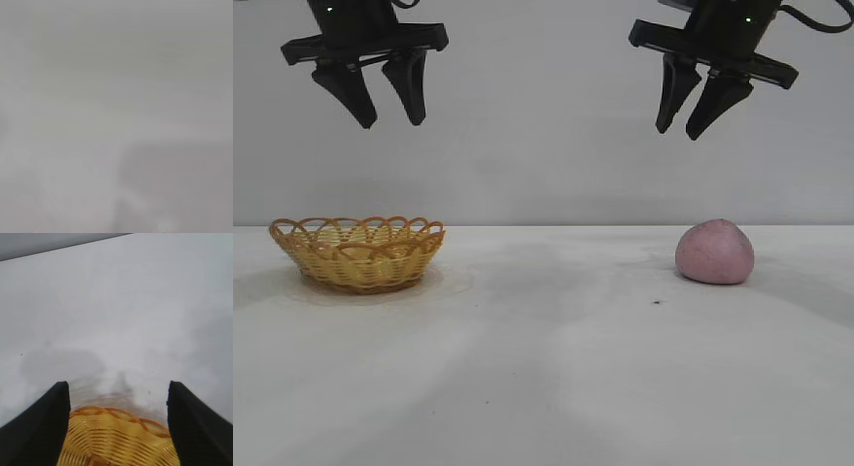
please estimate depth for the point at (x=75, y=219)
It's about 28.1 centimeters away.
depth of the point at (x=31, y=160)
About 29.3 centimeters.
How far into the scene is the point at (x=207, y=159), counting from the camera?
Roughly 27.5 centimeters from the viewpoint.
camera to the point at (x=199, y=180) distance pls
I'd say 27.3 centimeters.
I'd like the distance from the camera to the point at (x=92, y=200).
About 28.1 centimeters from the camera.
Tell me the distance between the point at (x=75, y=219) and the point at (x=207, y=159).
That's roughly 7.9 centimeters.
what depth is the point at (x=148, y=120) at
Its depth is about 28.5 centimeters.
